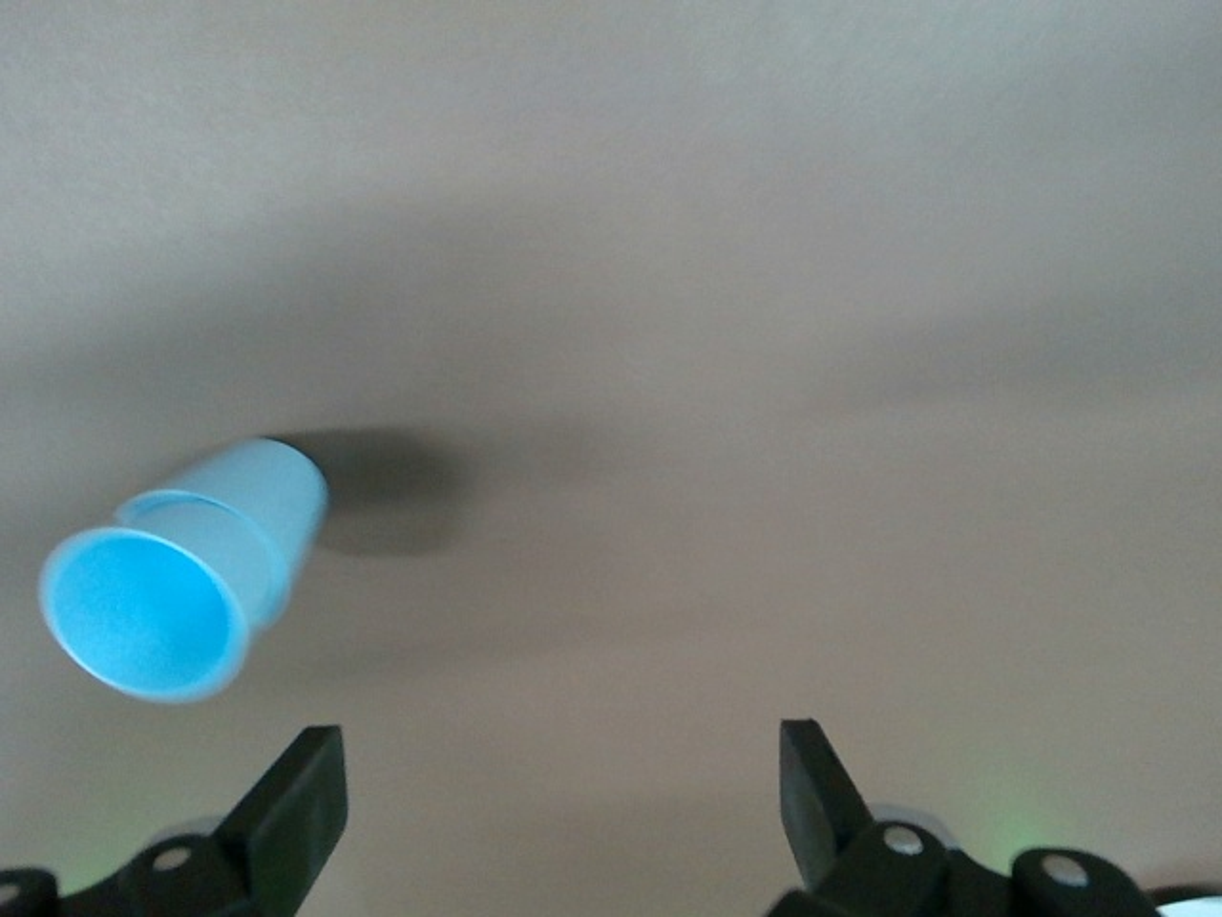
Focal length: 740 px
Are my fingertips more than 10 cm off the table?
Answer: Yes.
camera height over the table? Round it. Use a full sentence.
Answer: The camera is 35 cm above the table.
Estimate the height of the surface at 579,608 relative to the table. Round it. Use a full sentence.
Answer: Relative to the table, the height of the surface at 579,608 is 0 cm.
